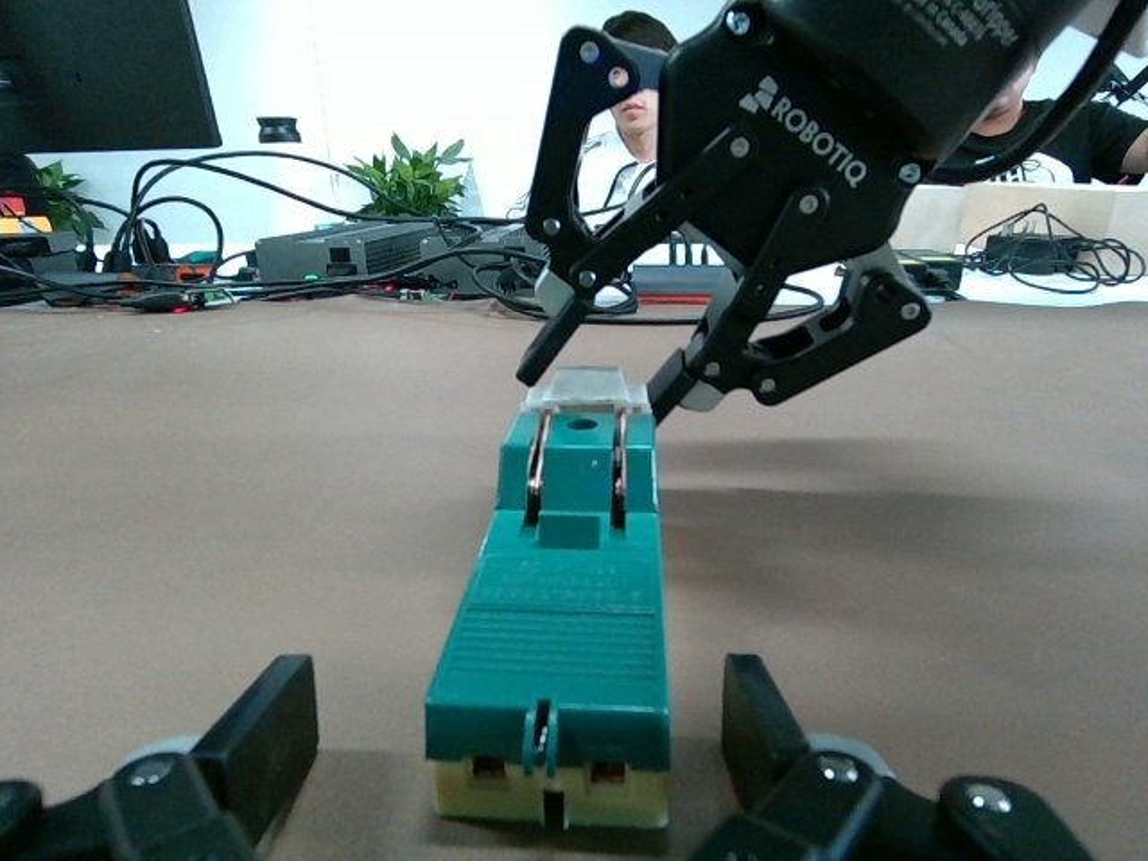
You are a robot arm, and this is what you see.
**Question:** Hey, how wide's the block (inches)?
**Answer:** 1.7

